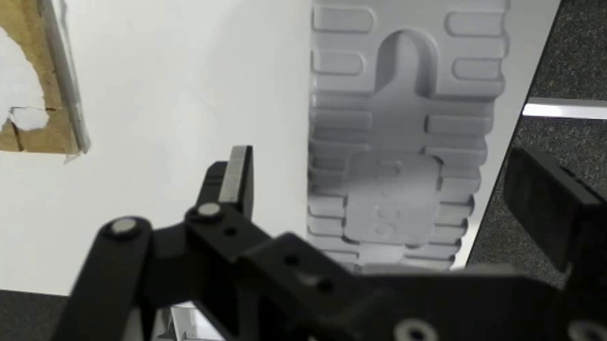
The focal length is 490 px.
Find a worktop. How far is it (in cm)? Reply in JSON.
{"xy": [152, 53], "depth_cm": 19.8}
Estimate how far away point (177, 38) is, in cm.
19.3
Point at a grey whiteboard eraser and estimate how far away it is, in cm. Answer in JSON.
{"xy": [404, 125], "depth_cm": 14.2}
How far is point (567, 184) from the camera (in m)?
0.134
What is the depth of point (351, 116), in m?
0.141
